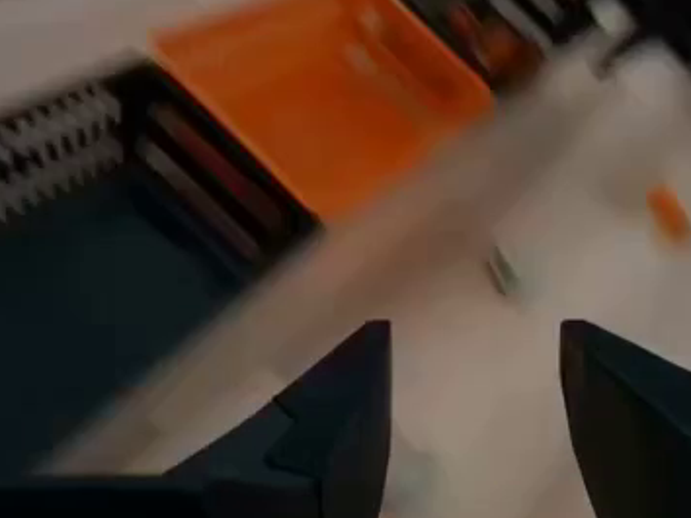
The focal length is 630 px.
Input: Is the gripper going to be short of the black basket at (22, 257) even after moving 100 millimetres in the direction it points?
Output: yep
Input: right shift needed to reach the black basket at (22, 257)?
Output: nope
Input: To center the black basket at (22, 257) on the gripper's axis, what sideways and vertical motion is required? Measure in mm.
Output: 180 to the left / 38 down
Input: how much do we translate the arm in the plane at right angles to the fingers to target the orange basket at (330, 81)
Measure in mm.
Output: 74 to the left / 16 up
